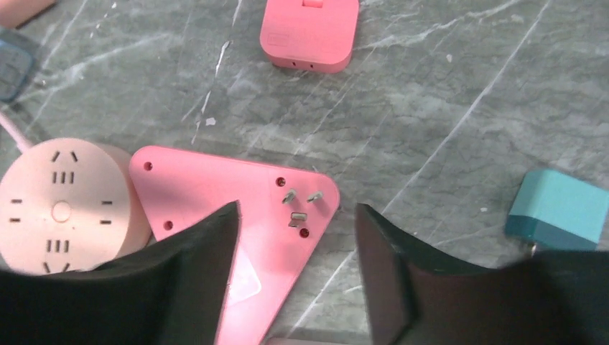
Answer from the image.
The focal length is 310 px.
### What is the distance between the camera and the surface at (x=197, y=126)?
0.233m.

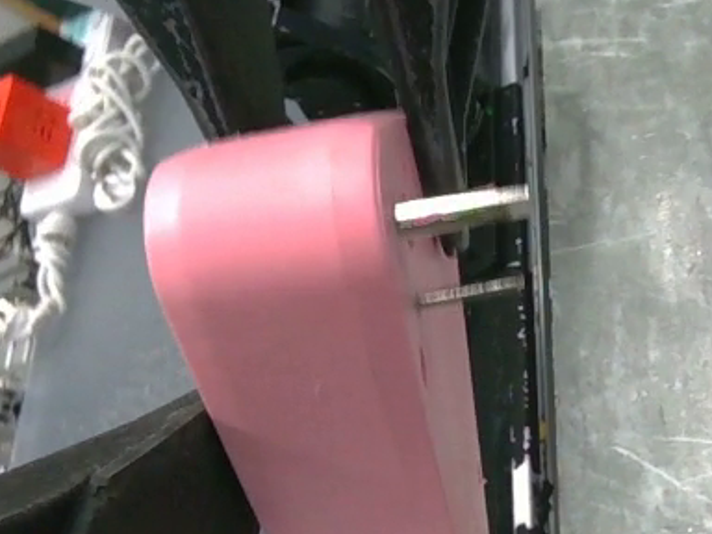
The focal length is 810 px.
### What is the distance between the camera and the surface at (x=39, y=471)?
0.103m.

